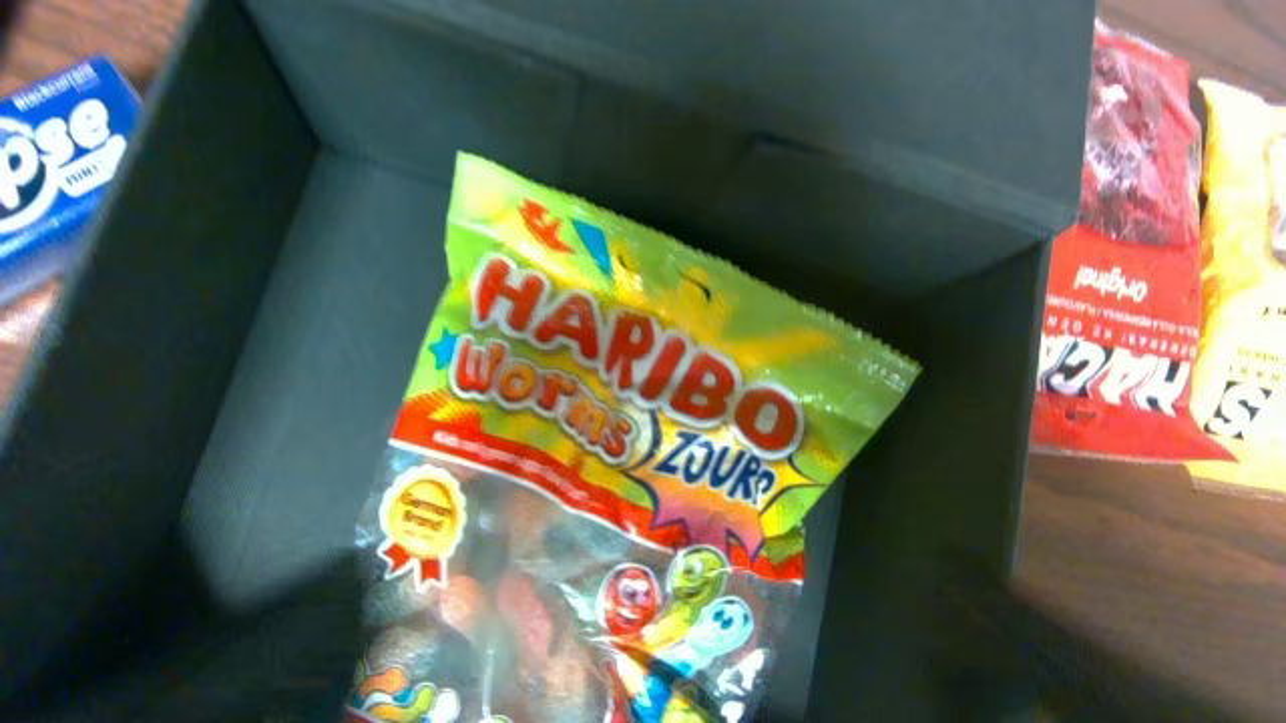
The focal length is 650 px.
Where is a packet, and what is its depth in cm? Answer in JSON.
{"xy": [646, 404], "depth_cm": 18.9}
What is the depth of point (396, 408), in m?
0.195
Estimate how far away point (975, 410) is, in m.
0.165
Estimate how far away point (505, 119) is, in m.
0.164
